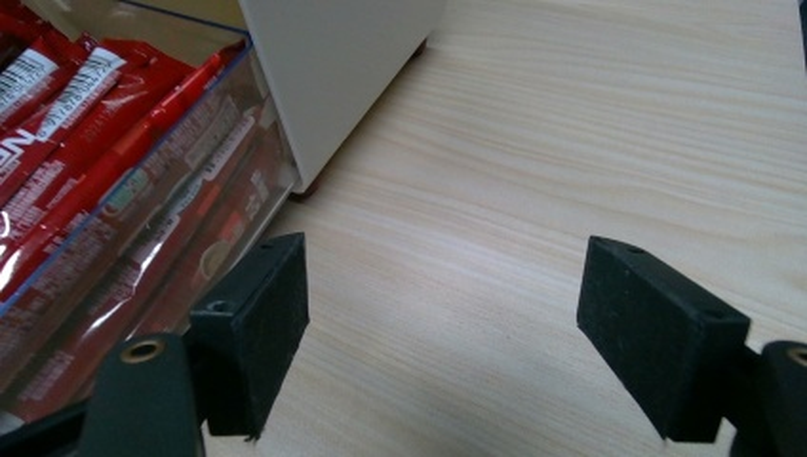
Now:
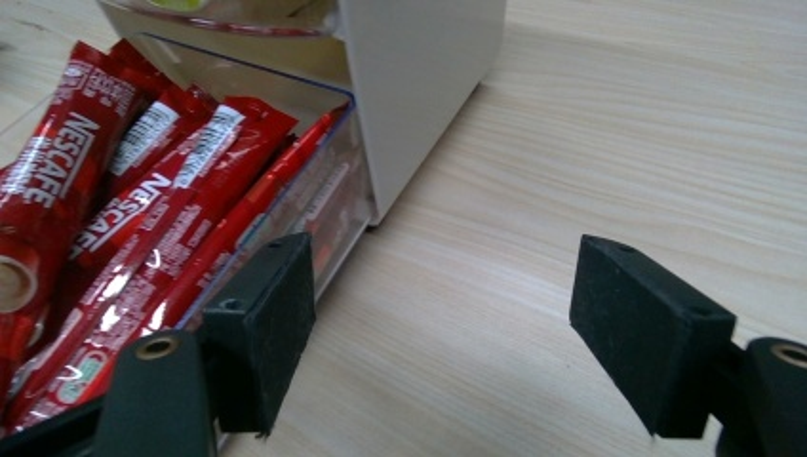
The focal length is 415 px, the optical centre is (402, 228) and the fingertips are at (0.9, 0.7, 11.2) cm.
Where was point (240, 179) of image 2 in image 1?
[116, 132]
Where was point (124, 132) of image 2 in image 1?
out of view
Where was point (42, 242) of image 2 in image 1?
out of view
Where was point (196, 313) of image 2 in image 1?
[40, 284]
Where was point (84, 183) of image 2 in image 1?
out of view
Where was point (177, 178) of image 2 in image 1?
[38, 131]
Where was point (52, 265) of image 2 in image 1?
out of view
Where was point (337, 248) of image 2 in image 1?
[254, 216]
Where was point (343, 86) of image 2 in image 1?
[238, 25]
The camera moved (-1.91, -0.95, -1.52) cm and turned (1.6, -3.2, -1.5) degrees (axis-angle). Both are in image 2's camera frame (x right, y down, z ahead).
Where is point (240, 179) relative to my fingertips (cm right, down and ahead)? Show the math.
Match in image 1: (116, 132)
Lens distortion: small
With the camera's turn undone = (116, 132) rotated by (-1.6, 3.2, 1.5) degrees = (153, 140)
Parallax in x = 153 - 240 = -87 px
Pixels from centre = 153 - 402 = -249 px
Depth = (focal length * move right - pixels from centre * move ahead) / parallax = (415 * (-1.91) - (-249) * (-1.52)) / (-87) = (-792.65 - 378.48) / (-87) = -1171.13 / (-87) = 13.5 cm
Right of the camera = (x - centre x) * depth / focal length = (240 - 402) * 13.5 / 415 = -5.3 cm
Down from the camera = (y - centre y) * depth / focal length = (179 - 228) * 13.5 / 415 = -1.6 cm
From the fingertips = (right, down, depth) - fingertips = (-5.3, -1.6, 13.5) - (0.9, 0.7, 11.2) = (-6.2, -2.3, 2.3) cm
Between the fingers? no
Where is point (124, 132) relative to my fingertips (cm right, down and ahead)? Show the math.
Match in image 1: out of view, so can't triangulate
Depth ~ 15.4 cm
Right of the camera = (x - centre x) * depth / focal length = (124 - 402) * 15.4 / 415 = -10.3 cm
Down from the camera = (y - centre y) * depth / focal length = (132 - 228) * 15.4 / 415 = -3.6 cm
From the fingertips = (right, down, depth) - fingertips = (-10.3, -3.6, 15.4) - (0.9, 0.7, 11.2) = (-11.2, -4.3, 4.2) cm
Between the fingers? no
